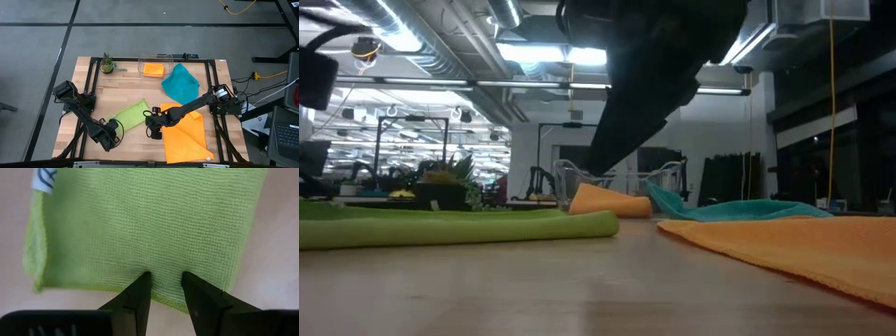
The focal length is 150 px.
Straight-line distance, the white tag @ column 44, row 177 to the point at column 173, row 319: 4.9 in.
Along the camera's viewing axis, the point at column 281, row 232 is 3.7 in out.
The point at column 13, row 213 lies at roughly 3.8 in from the camera.
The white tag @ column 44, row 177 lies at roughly 3.7 in from the camera.
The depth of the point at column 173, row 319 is 4.2 in.
